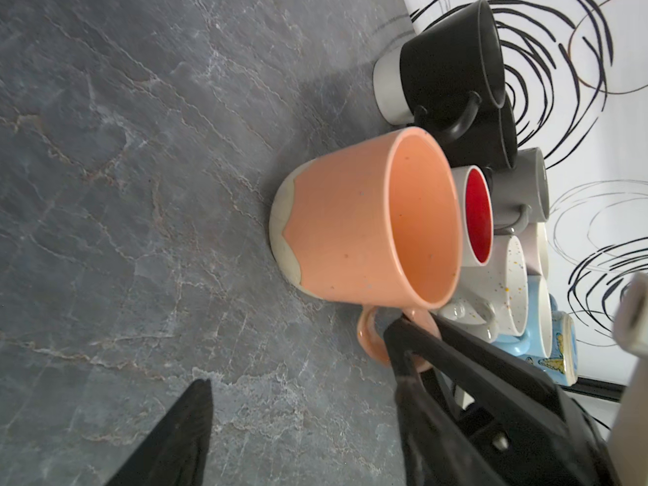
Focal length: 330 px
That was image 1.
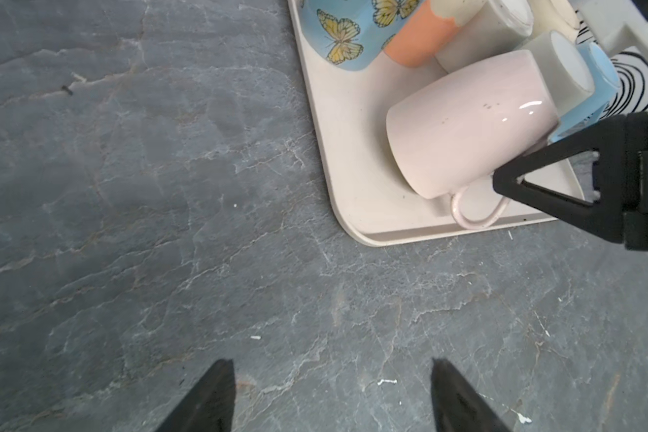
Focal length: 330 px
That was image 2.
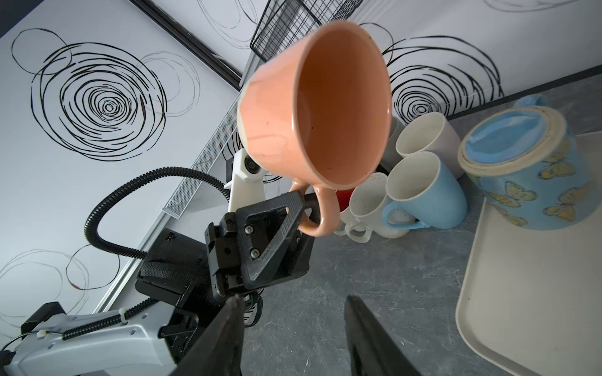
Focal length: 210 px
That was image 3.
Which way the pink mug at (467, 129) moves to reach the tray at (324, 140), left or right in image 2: left.
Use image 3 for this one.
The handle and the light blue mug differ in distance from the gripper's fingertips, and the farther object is the light blue mug.
